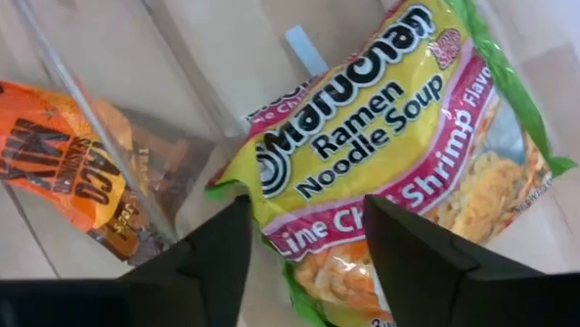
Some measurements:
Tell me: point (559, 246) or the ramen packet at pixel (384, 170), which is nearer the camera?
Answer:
ramen packet at pixel (384, 170)
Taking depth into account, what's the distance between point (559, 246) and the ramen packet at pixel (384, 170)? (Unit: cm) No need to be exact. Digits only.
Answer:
13
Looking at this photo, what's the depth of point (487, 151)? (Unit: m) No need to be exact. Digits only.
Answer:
0.12
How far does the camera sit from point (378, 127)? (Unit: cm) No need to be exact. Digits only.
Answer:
12
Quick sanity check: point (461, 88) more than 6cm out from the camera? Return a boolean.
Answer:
True
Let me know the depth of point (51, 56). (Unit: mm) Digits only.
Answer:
167
